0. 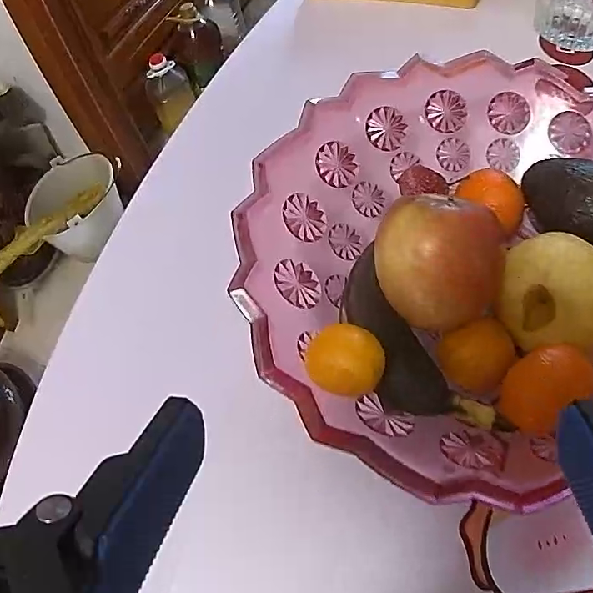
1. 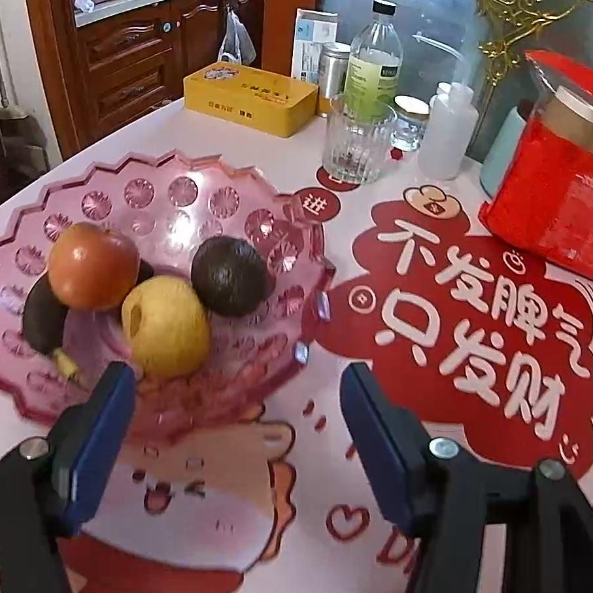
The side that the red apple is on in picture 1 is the left.
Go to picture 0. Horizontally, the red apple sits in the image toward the right.
